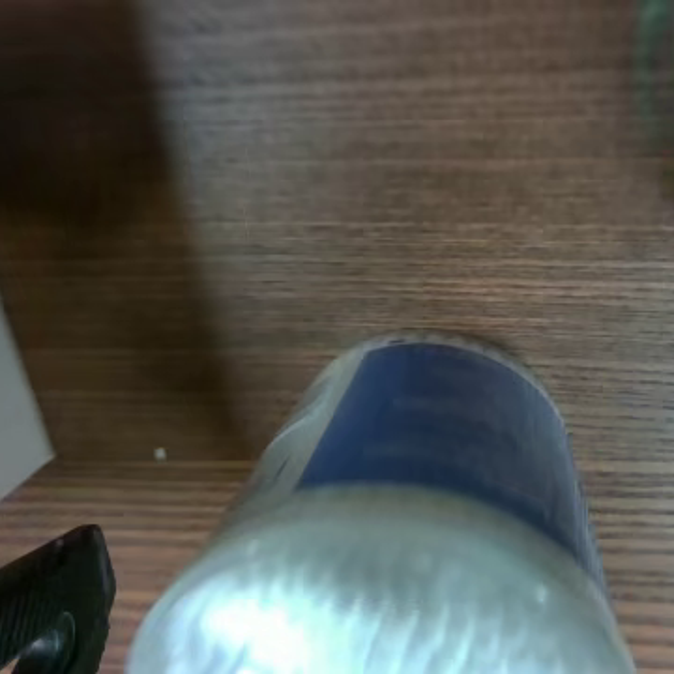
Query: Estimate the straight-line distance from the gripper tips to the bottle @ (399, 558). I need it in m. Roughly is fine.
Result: ~0.02 metres
